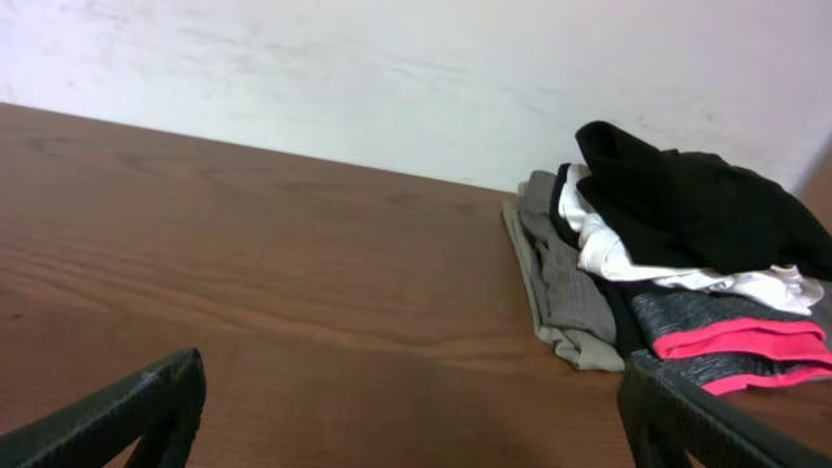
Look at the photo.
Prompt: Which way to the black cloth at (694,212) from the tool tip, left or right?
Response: right

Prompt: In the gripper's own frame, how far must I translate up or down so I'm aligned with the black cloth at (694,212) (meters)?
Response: down 0.058 m

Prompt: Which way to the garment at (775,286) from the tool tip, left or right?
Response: right

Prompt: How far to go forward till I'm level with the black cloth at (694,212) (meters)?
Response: 0.253 m

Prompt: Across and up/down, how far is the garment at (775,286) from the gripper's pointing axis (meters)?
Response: right 0.301 m / down 0.114 m

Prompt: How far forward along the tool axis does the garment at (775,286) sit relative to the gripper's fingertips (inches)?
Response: 9.0 in

